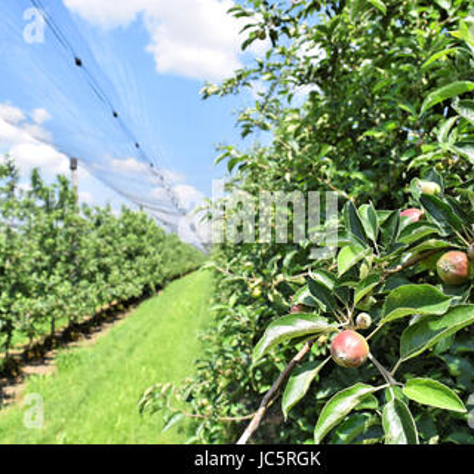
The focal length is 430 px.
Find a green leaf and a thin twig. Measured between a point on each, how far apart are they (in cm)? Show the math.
Green leaf: pixel (439, 328), depth ≈ 37.0 cm
Thin twig: pixel (273, 393), depth ≈ 39.2 cm
Gap across the image ≈ 15.4 cm
Depth gap = 39.2 − 37.0 = 2.2 cm
Total distance = √(gap across the image² + depth gap²) = √(15.4² + 2.2²) = 15.6 cm
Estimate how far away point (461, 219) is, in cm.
42.5
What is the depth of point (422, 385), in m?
0.386
